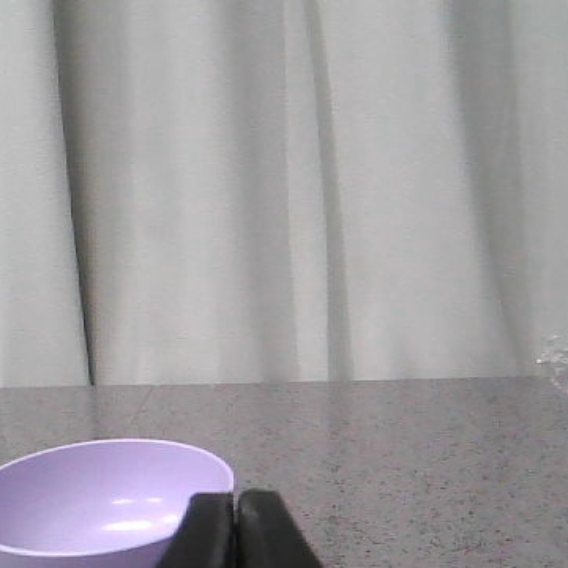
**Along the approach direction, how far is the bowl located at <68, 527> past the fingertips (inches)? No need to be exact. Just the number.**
10

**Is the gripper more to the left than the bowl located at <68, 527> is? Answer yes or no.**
no

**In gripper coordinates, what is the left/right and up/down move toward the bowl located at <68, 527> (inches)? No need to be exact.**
3 left and 7 down

